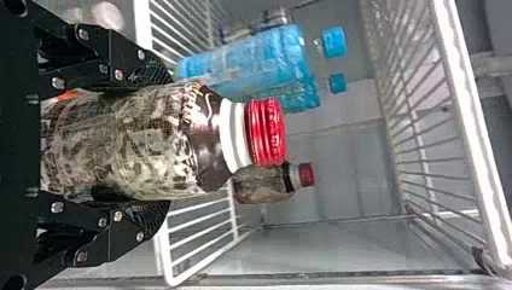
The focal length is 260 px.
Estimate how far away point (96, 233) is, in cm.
11.1
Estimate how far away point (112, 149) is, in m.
0.130
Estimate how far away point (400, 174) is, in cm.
49.4
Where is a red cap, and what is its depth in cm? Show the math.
Pixel: (263, 110)
Edges: (263, 101), (267, 164)
Apparent span = √((267 - 263)² + (164 - 101)²) = 63 px
Physical span ≈ 3.5 cm
Depth = focal length × physical span / apparent span = 260 × 3.5 / 63 = 14.4 cm
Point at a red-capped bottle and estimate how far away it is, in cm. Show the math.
Pixel: (269, 184)
Edges: (233, 187), (313, 178)
Apparent span = √((313 - 233)² + (187 - 178)²) = 81 px
Physical span ≈ 12.9 cm
Depth = focal length × physical span / apparent span = 260 × 12.9 / 81 = 41.4 cm
